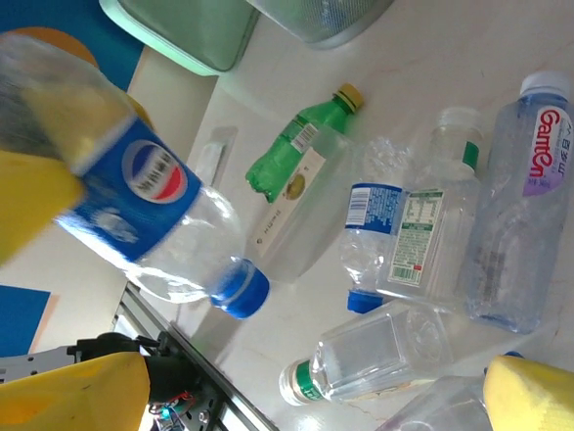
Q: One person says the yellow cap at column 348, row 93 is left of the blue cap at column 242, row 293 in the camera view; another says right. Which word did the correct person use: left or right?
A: Right.
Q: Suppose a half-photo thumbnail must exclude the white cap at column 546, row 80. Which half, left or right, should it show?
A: Left.
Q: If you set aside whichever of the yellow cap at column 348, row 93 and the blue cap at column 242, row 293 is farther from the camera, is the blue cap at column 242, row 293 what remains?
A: Yes.
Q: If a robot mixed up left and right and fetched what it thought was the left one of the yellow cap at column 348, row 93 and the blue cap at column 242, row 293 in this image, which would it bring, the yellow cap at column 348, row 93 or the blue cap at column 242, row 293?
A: The yellow cap.
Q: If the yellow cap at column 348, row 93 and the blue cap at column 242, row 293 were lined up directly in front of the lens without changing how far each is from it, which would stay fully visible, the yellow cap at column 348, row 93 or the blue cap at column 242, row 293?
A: The blue cap.
